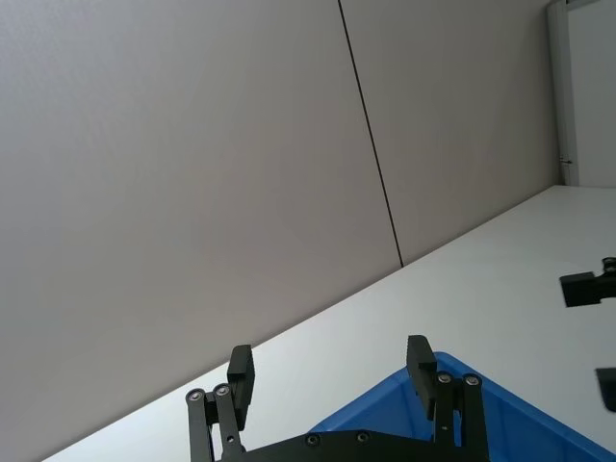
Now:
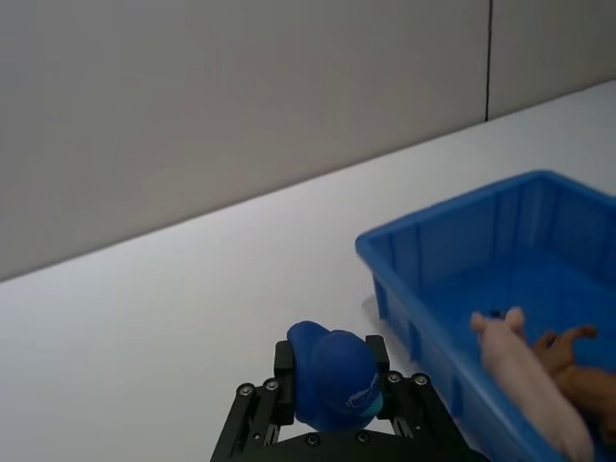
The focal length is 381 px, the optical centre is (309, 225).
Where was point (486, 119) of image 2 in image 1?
[402, 265]
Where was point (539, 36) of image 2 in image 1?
[428, 192]
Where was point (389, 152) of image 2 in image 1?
[318, 311]
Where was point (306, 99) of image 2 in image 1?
[230, 281]
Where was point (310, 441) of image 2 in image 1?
on the gripper
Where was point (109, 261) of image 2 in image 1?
out of view
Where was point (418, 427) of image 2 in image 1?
on the gripper
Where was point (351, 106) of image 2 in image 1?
[274, 278]
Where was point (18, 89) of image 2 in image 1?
out of view
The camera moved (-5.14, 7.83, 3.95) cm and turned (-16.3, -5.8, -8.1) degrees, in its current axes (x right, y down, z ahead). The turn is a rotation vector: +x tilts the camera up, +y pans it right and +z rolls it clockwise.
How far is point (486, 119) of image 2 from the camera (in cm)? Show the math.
Same point in image 1: (402, 265)
Lens distortion: small
With the camera's turn undone = (402, 265) rotated by (16.3, 5.8, 8.1) degrees = (446, 172)
Shift in y = 172 - 119 = 53 px
Pixels from centre = 172 - 225 = -53 px
Depth = (focal length * move down - pixels from centre * move ahead) / shift = (381 * 7.83 - (-53) * 3.95) / 53 = (2983.23 - (-209.35)) / 53 = 3192.58 / 53 = 60.2 cm
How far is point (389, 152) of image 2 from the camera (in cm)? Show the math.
Same point in image 1: (318, 311)
Lens distortion: small
With the camera's turn undone = (318, 311) rotated by (16.3, 5.8, 8.1) degrees = (352, 205)
Shift in y = 205 - 152 = 53 px
Pixels from centre = 205 - 225 = -20 px
Depth = (focal length * move down - pixels from centre * move ahead) / shift = (381 * 7.83 - (-20) * 3.95) / 53 = (2983.23 - (-79)) / 53 = 3062.23 / 53 = 57.8 cm
